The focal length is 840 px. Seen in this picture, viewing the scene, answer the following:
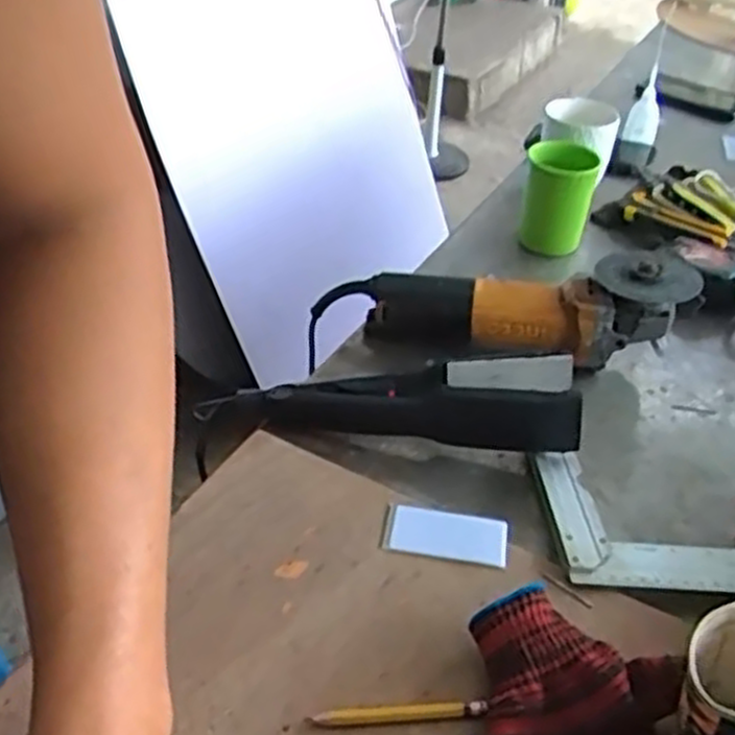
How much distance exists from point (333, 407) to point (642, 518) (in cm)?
24.7

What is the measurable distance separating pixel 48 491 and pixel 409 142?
5.783ft

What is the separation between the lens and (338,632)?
1.679 feet

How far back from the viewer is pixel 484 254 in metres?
0.926

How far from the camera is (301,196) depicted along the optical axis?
2004 mm

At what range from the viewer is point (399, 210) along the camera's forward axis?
2004mm

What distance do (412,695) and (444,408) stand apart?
232 millimetres

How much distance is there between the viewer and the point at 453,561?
556mm

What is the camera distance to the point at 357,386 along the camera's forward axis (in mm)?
676

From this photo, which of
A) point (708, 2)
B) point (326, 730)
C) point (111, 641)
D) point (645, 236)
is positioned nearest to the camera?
point (111, 641)

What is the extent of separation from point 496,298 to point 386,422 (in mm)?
164

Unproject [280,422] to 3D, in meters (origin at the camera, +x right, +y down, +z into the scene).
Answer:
(-0.068, 0.043, 0.660)

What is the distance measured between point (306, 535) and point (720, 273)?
512 mm

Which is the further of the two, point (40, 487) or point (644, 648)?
point (644, 648)

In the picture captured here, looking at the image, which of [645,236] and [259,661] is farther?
[645,236]

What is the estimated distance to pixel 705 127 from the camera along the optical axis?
3.851 ft

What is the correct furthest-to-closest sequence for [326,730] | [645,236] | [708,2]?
[708,2]
[645,236]
[326,730]

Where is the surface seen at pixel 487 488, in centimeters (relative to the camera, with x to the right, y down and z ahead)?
(9.1, 9.2, 63.8)

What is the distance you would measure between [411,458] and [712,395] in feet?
0.912

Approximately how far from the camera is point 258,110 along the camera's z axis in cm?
199.9

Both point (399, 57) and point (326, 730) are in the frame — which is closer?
point (326, 730)

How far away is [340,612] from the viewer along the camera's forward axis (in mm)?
522

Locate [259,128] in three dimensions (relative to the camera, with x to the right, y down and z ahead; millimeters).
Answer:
(-258, -571, 2009)
